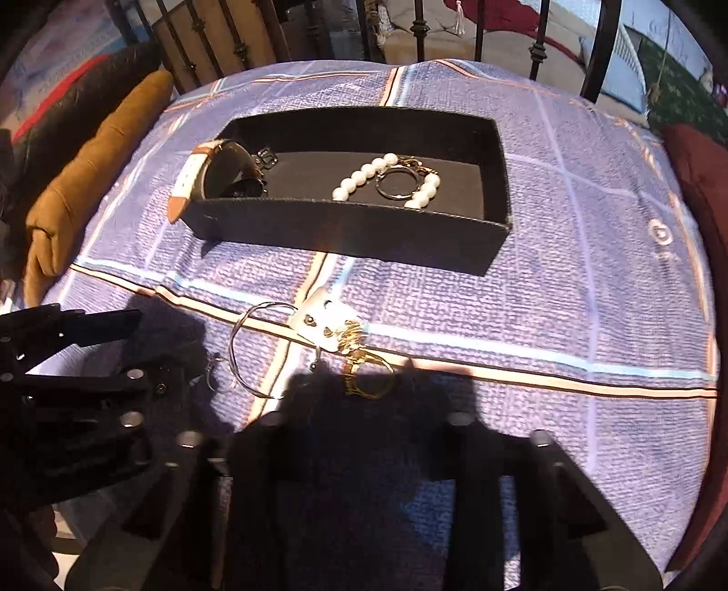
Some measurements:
Does point [554, 97] sit beyond the 88 millimeters mark from the camera?
Answer: yes
Does point [178, 119] lie beyond 150 millimeters of the camera?
Answer: yes
Could you tell me how far apart point [280, 229] and point [507, 506] really are in mm?
Answer: 180 millimeters
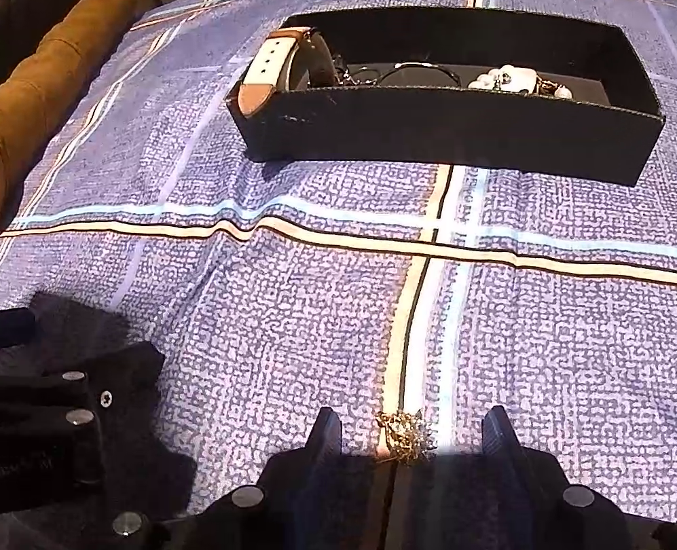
Does point [113, 98] sit beyond the 700 millimeters mark from the camera?
Answer: no
Does point [620, 367] lie beyond 85 millimeters of the camera?
Answer: yes
Could you tell me how far apart point [620, 367] and point [430, 529] really are in mm?
Answer: 83 millimeters
